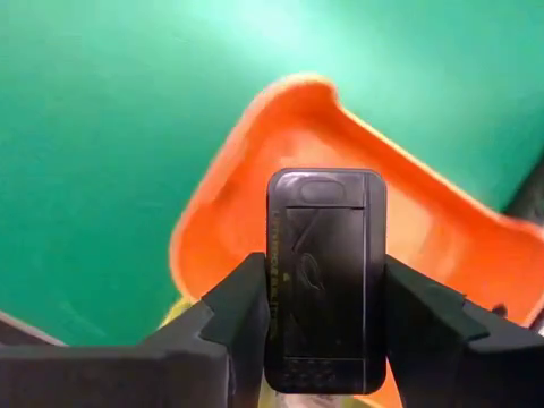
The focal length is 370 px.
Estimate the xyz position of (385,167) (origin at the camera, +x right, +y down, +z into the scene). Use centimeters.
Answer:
(8.4, -2.7, 26.9)

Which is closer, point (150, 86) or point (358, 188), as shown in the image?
point (358, 188)

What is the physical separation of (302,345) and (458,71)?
0.857 ft

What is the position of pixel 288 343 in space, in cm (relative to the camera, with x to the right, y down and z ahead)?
(0.4, 3.5, 9.1)

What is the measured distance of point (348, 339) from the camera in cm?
8.9

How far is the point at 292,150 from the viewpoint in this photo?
0.273 meters

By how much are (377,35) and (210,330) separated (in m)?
0.264

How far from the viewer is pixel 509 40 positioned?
26.7 centimetres

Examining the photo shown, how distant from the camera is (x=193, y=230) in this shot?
0.223 metres

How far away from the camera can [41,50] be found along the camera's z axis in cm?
26.3

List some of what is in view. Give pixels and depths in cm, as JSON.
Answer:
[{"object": "orange tray", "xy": [462, 245], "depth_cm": 28.1}]

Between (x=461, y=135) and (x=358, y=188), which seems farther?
(x=461, y=135)

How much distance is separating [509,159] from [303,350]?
272 mm

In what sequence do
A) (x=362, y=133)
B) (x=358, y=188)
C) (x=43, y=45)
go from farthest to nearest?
(x=43, y=45), (x=362, y=133), (x=358, y=188)

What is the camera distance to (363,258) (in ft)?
0.297

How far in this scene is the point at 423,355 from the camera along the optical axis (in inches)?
2.76

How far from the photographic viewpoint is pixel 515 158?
0.282 meters
